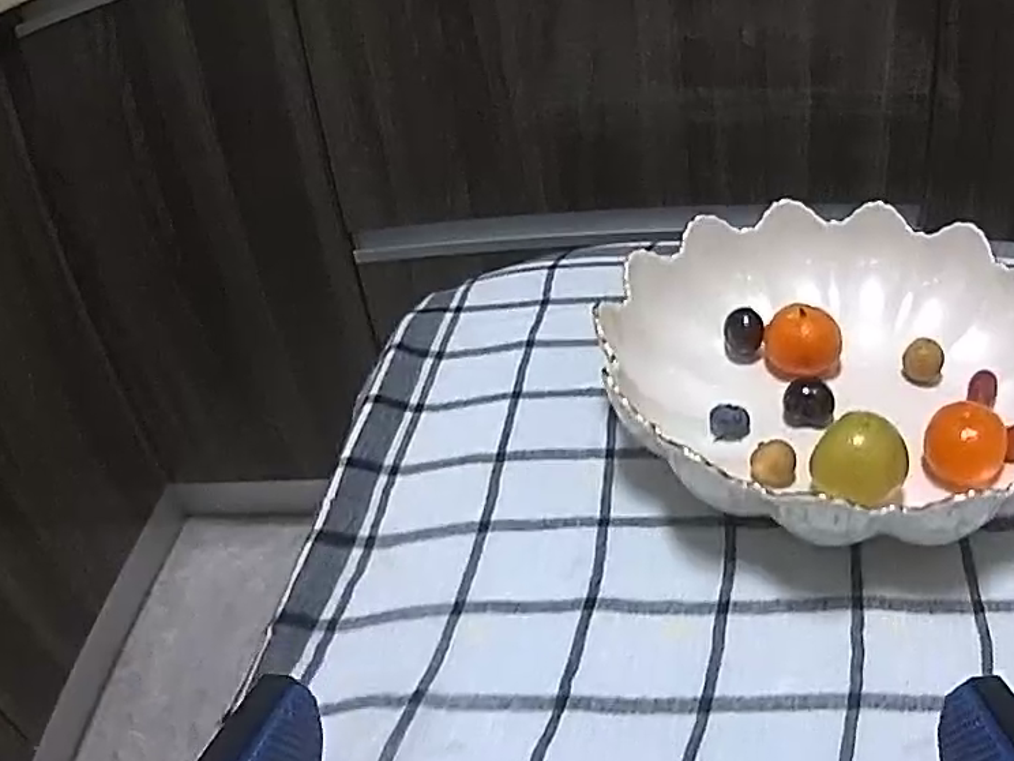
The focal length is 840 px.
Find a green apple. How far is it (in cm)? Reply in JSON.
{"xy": [857, 456], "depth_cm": 38.2}
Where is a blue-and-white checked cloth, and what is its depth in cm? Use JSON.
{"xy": [708, 756], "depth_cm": 31.7}
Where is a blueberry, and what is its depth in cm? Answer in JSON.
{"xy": [728, 422], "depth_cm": 44.8}
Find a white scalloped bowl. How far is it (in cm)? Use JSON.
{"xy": [912, 292], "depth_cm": 51.9}
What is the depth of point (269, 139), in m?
0.747
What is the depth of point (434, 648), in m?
0.365
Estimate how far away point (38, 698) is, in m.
0.745
